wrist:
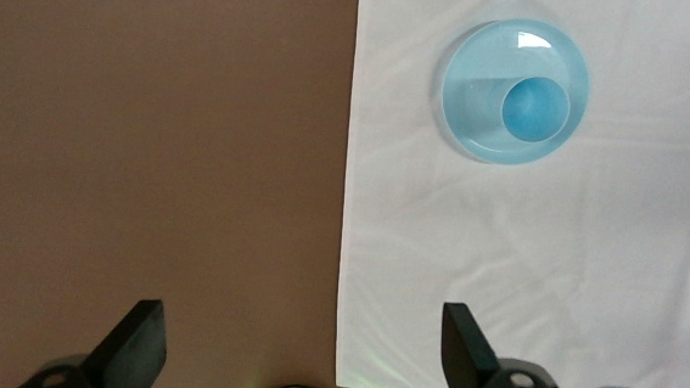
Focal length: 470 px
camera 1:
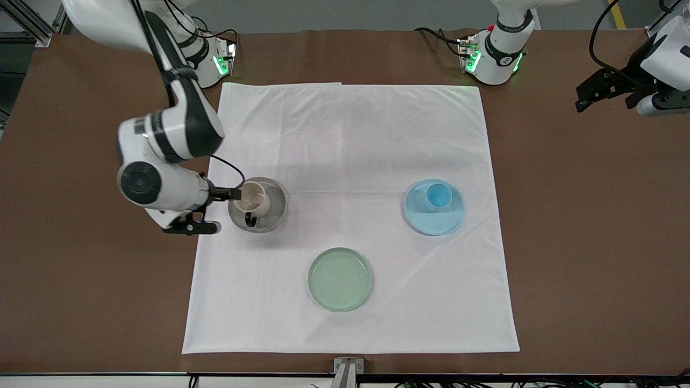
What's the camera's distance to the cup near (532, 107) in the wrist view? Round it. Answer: 60 cm
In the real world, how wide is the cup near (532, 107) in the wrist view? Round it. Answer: 8 cm
